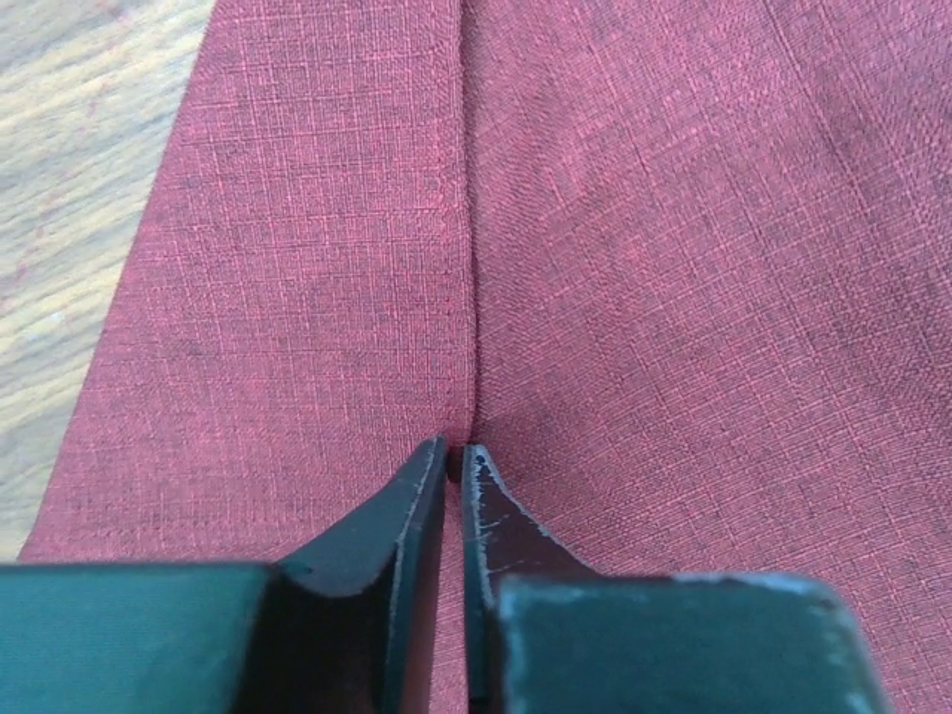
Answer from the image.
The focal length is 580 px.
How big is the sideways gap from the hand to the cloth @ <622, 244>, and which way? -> 40 millimetres to the right
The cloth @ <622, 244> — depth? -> around 134 millimetres
